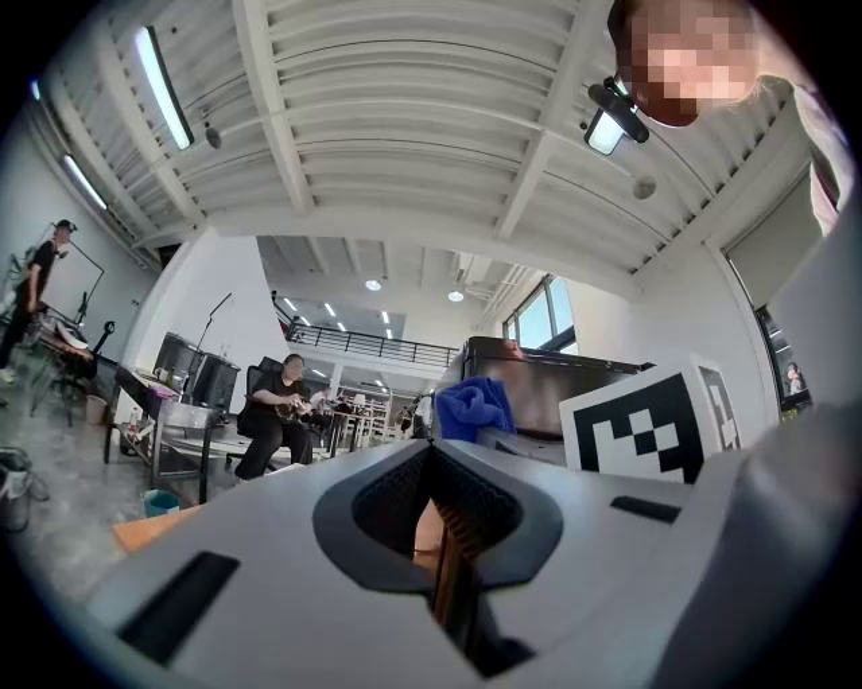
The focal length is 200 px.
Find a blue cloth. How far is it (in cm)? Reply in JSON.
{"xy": [477, 403], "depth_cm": 18.5}
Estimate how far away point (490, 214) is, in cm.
169.5
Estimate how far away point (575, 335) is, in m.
3.03
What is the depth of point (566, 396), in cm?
23.4
